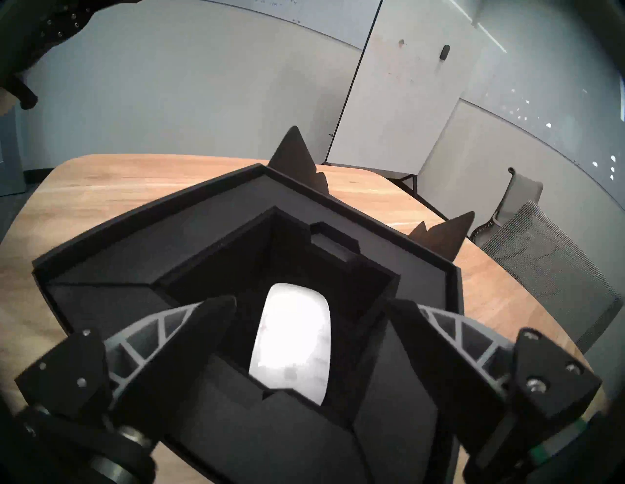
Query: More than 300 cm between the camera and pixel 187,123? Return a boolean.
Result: False
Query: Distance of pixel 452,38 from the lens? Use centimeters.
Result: 155.4
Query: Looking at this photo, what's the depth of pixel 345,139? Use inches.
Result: 73.3
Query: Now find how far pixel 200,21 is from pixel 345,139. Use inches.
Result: 50.1
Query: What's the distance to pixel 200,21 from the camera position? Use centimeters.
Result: 115.4
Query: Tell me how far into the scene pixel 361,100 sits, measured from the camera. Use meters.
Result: 1.685
